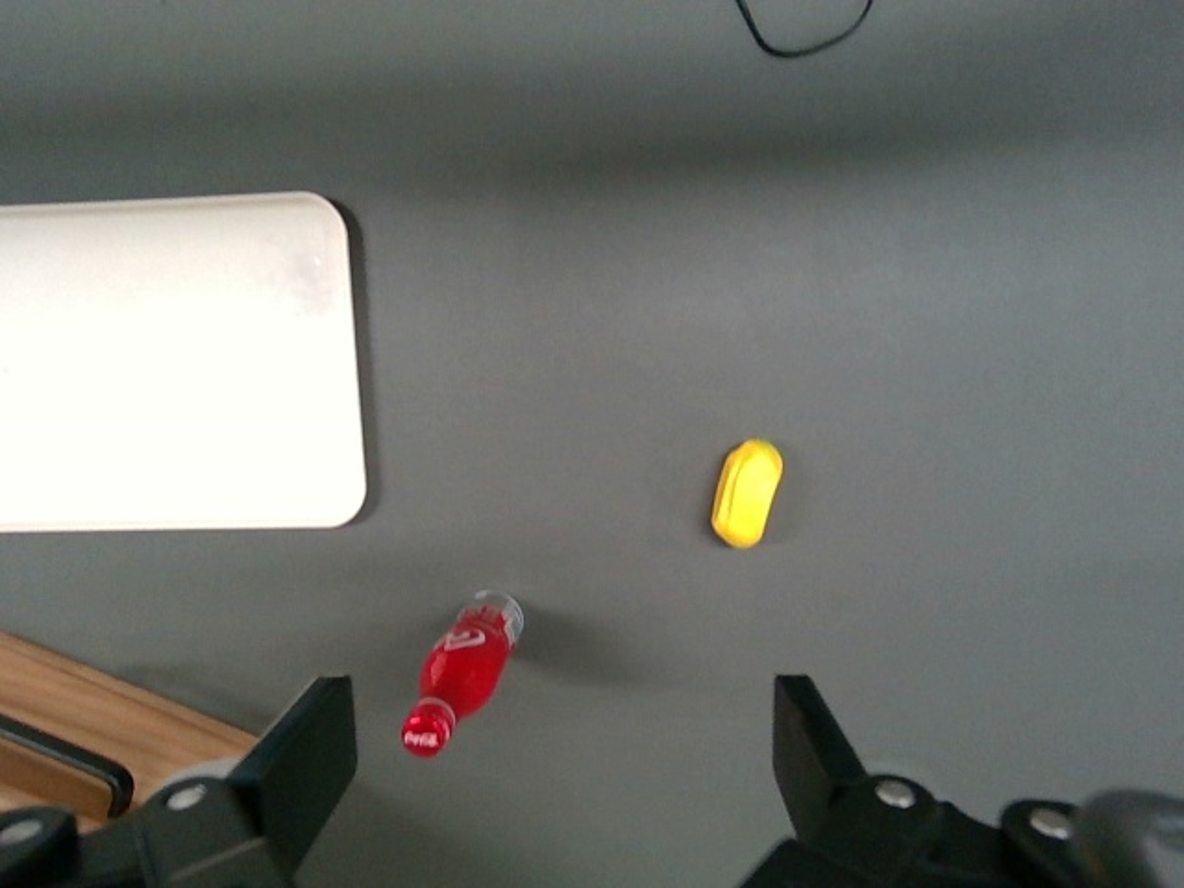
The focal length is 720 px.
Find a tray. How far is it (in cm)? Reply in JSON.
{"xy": [176, 361], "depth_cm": 58.3}
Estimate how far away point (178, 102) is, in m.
0.556
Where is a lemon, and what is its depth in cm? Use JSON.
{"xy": [746, 493], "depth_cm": 53.1}
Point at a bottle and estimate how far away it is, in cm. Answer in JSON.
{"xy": [465, 672], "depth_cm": 47.6}
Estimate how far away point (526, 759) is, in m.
0.618
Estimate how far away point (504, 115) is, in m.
0.545
